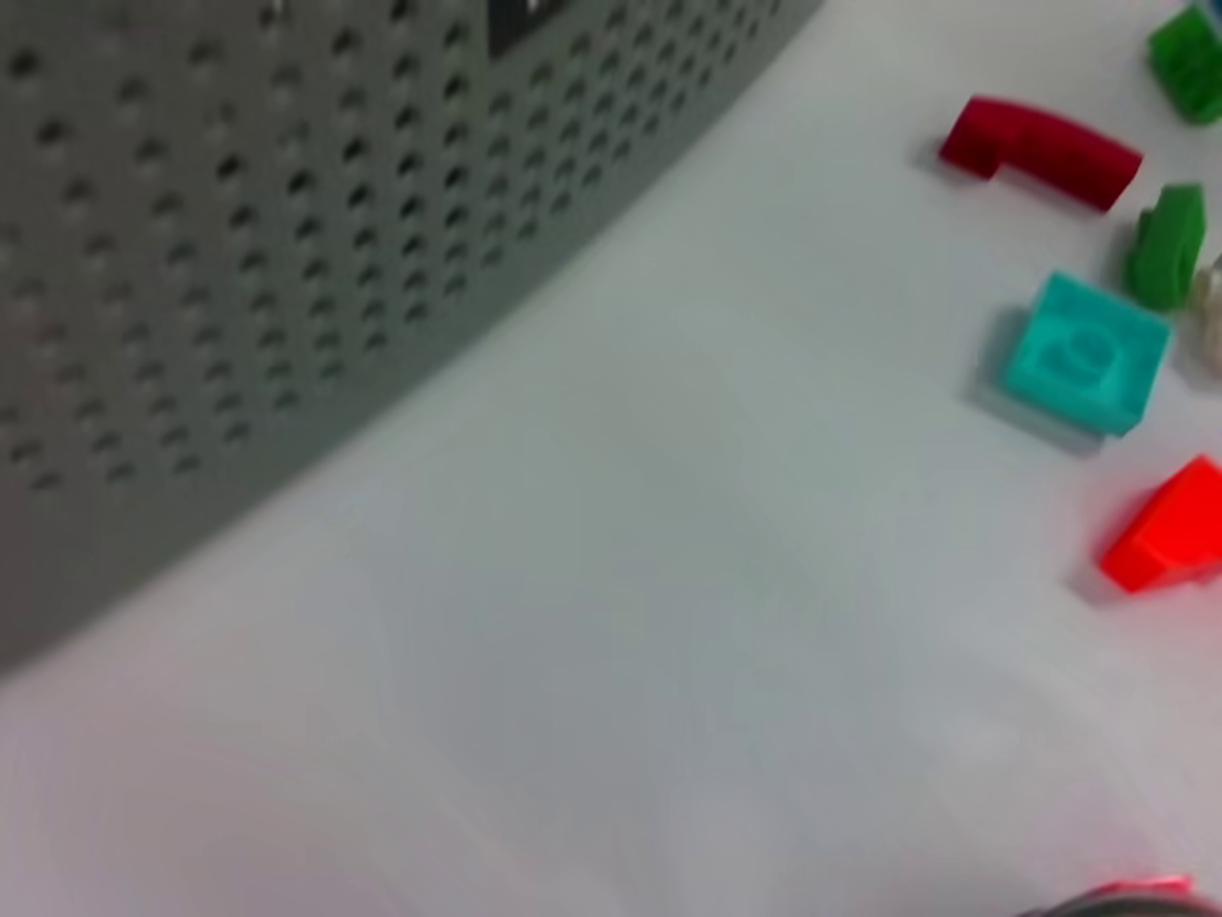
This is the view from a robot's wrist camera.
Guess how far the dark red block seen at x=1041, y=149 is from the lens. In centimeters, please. 31.4
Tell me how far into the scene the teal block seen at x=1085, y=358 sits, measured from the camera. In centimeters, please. 27.9
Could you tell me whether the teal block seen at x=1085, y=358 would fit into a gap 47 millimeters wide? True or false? true
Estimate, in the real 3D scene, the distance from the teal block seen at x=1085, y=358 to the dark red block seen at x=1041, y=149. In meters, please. 0.068
